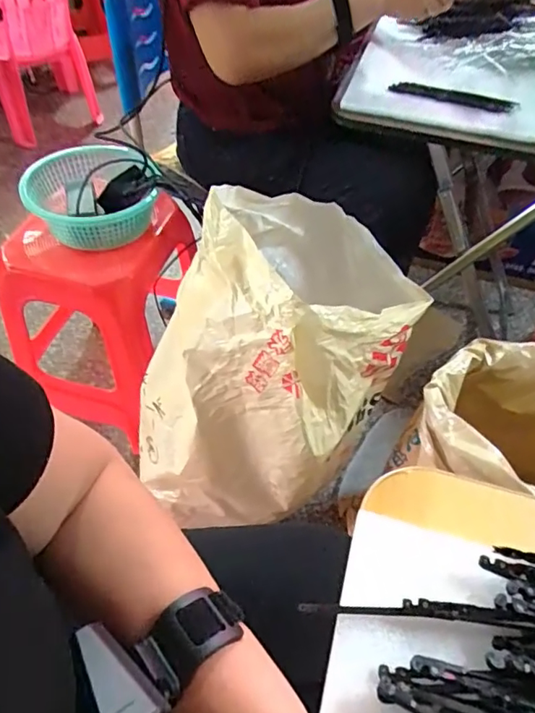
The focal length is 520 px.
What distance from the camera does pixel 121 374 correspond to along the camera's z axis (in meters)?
1.02

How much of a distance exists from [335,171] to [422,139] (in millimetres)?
156

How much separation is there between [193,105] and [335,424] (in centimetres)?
77.4

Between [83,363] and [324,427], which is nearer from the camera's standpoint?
[324,427]

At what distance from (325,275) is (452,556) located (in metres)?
0.59

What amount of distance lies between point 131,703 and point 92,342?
1.28m

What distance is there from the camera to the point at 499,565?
31.8 cm

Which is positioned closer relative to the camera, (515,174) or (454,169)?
(454,169)

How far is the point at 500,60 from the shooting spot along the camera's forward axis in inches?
36.82

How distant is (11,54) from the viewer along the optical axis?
2.21m

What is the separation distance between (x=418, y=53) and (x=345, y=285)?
0.47m

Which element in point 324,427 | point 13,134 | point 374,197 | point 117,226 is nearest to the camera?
point 324,427

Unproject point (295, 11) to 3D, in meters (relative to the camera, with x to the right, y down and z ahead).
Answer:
(0.040, -0.498, 0.747)

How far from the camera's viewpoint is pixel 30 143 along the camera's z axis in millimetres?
2287

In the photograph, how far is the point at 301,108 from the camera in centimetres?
102.6

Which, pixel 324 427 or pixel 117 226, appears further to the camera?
pixel 117 226

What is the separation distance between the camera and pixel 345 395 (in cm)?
74.0

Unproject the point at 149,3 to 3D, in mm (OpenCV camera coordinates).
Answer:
(-220, -655, 960)

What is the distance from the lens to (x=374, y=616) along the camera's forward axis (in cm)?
30.9

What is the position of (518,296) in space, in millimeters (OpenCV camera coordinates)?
(776, -187, 1600)

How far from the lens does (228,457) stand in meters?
0.81

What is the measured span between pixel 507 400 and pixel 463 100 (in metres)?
0.47

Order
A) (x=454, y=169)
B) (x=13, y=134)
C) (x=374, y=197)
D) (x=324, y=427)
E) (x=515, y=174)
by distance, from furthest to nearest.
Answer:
(x=13, y=134) > (x=515, y=174) > (x=454, y=169) > (x=374, y=197) > (x=324, y=427)
